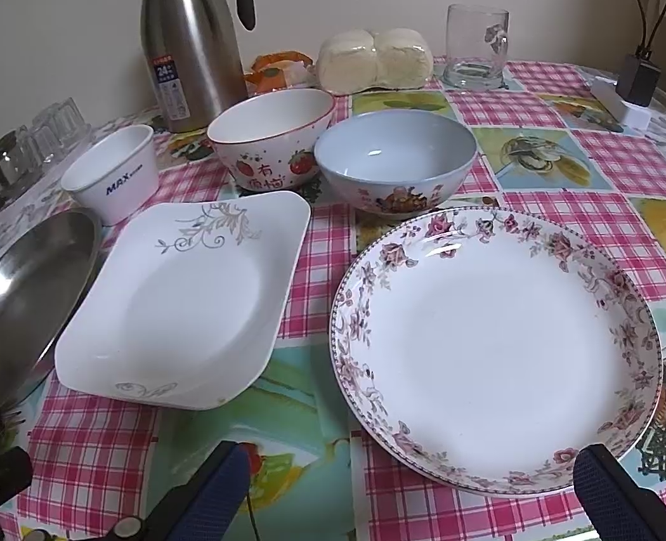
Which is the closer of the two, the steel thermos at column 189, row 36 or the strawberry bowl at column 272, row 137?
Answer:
strawberry bowl
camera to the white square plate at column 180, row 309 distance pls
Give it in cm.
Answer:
25.3
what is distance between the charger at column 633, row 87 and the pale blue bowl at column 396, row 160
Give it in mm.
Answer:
360
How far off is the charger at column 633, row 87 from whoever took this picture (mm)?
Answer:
351
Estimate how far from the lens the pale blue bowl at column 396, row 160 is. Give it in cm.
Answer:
30.7
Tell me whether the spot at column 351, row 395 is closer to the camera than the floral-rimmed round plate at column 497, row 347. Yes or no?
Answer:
yes
